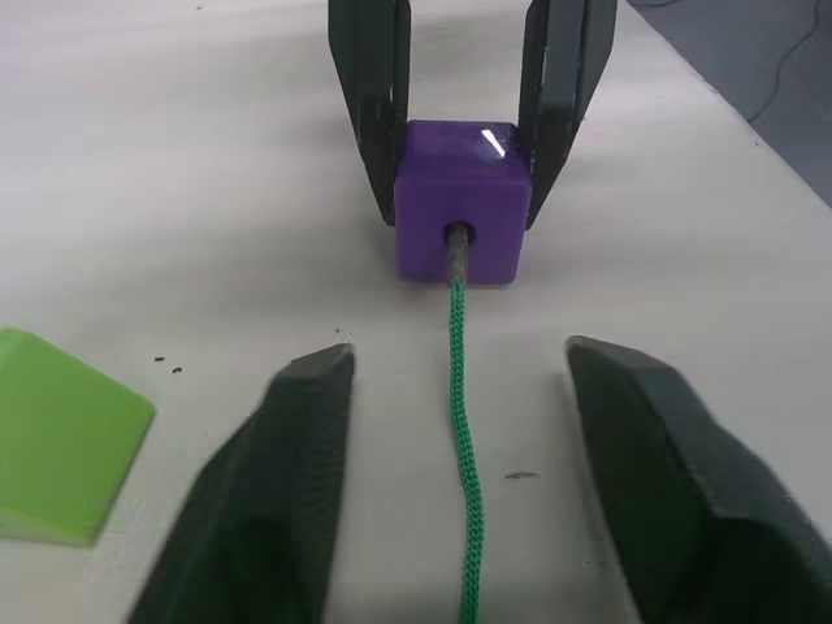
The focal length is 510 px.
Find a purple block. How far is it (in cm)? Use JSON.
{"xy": [463, 172], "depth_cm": 10.7}
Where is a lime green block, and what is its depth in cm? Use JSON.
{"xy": [73, 428], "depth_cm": 9.0}
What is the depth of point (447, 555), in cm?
8.6
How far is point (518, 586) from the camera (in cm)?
8.2
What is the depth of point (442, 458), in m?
0.096
